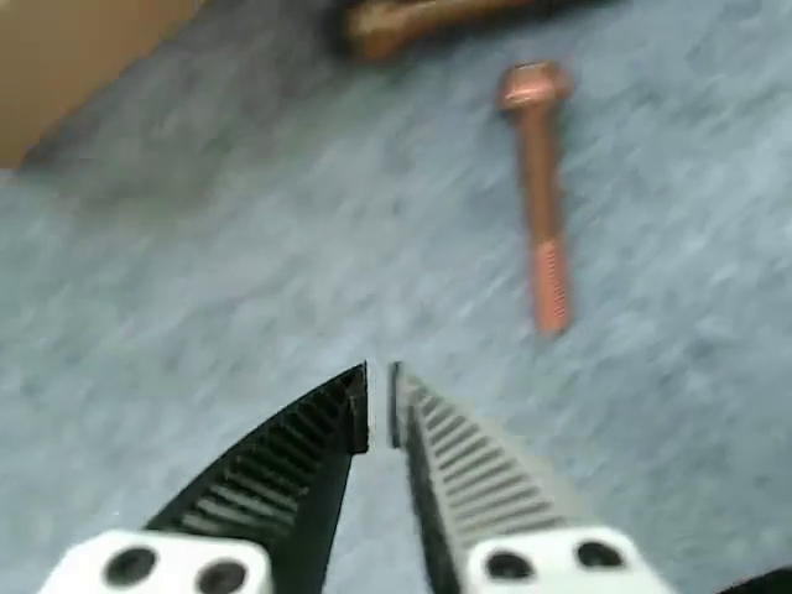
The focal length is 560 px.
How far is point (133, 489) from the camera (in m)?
0.20
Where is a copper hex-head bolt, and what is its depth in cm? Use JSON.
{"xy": [537, 86], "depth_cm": 13.8}
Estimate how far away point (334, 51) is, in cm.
15.1
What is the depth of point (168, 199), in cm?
16.5
